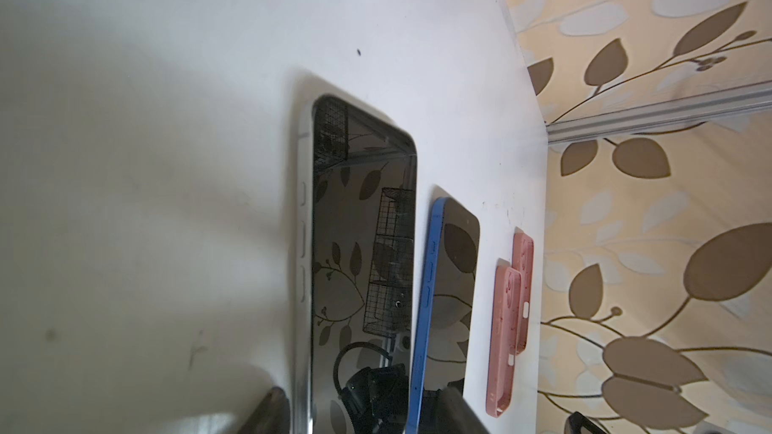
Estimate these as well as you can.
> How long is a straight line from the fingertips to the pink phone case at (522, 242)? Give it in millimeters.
Around 373 mm, I'd say.
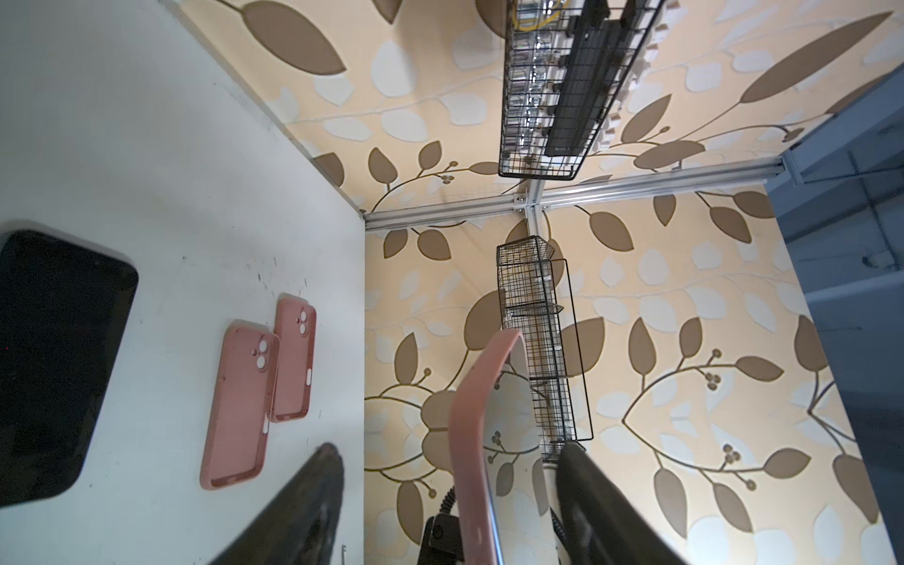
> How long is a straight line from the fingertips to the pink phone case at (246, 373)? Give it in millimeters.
Around 351 mm, I'd say.
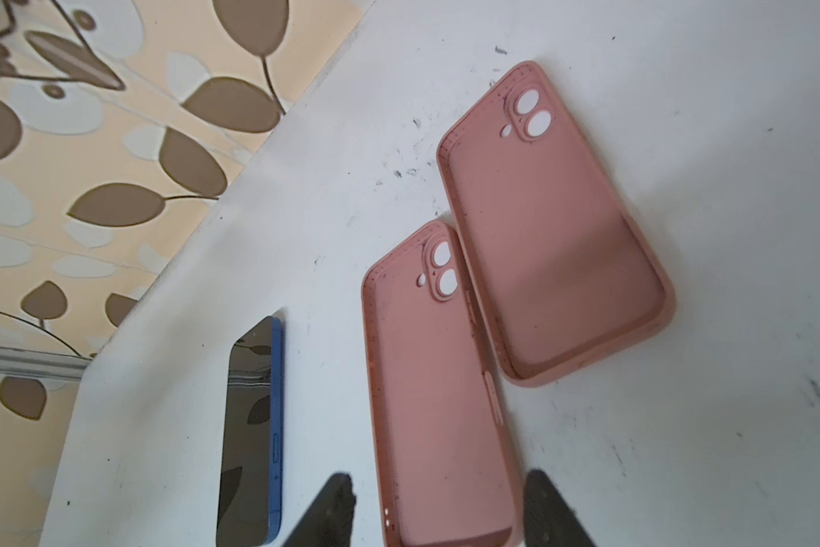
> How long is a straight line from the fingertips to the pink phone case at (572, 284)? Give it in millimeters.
Around 103 mm, I'd say.
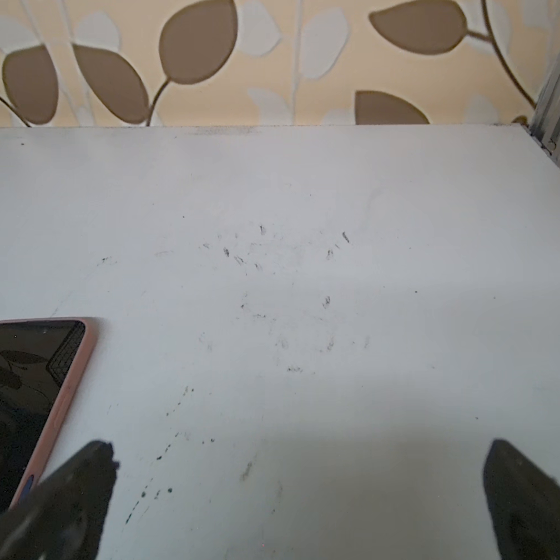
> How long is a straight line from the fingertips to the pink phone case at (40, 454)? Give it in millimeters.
Around 168 mm, I'd say.
